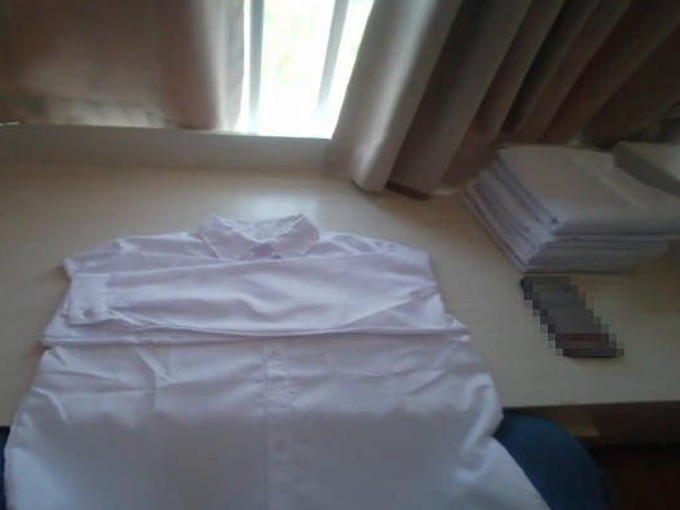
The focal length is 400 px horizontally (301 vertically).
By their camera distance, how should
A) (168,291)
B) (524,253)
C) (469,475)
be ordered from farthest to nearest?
1. (524,253)
2. (168,291)
3. (469,475)

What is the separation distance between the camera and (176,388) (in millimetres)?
397

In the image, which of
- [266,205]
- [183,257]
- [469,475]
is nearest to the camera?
[469,475]

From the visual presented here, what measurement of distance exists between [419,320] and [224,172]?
58.8cm

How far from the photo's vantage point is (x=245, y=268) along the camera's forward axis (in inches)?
21.65

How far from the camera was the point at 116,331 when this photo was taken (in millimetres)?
433

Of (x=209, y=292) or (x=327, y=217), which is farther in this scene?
(x=327, y=217)

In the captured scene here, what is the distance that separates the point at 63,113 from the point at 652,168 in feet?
3.524

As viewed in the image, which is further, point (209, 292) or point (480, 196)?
point (480, 196)

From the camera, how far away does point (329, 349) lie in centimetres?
47.0

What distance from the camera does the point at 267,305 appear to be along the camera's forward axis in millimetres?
501

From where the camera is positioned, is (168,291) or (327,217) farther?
(327,217)

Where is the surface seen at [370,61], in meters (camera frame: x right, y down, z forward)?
(0.042, -0.388, 0.628)

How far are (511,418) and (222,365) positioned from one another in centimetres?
31.6

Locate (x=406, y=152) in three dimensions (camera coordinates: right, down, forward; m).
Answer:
(0.106, -0.226, 0.696)

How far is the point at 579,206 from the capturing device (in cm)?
60.3

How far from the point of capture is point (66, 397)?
0.363 m

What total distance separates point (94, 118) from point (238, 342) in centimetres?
63.7

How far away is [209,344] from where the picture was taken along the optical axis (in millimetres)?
443

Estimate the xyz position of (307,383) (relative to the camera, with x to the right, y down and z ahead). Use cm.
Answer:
(-3.7, 18.6, 43.4)

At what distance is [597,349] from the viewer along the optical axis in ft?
1.745

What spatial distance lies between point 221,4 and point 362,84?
0.254m

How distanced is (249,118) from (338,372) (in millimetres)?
657
